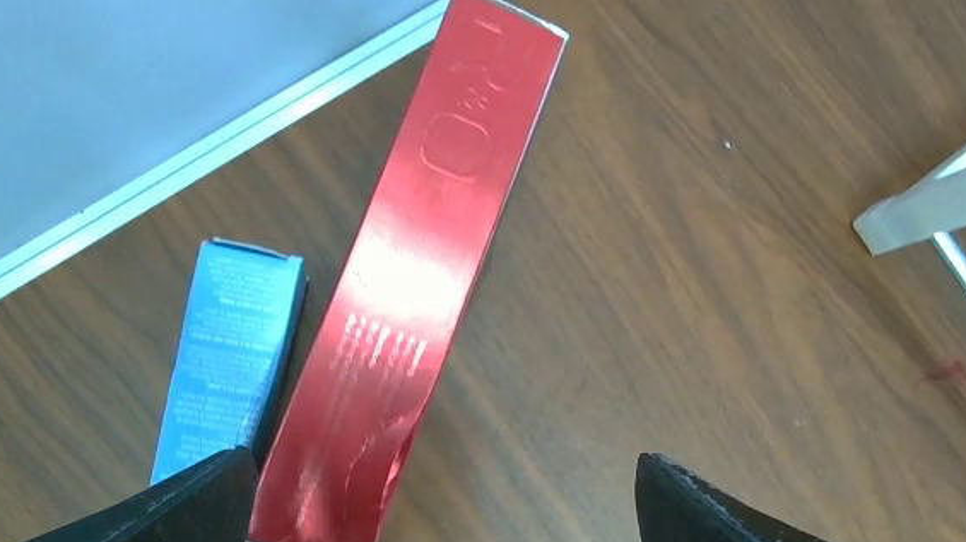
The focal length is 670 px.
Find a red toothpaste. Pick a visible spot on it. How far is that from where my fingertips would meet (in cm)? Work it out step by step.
Where the fingertips would meet: pixel (442, 471), depth ≈ 14.8 cm
Red toothpaste: pixel (368, 380), depth ≈ 19.7 cm
Forward = object depth - fingertip depth = 19.7 - 14.8 = 4.9 cm
Right of the fingertips ≈ -2.5 cm
Down from the fingertips ≈ -1.9 cm
Straight-line distance = √(forward² + right² + down²) = √(4.9² + (-2.5)² + (-1.9)²) = 5.8 cm
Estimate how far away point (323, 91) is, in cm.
25.7
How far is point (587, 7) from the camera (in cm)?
27.4
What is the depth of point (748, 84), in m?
0.280
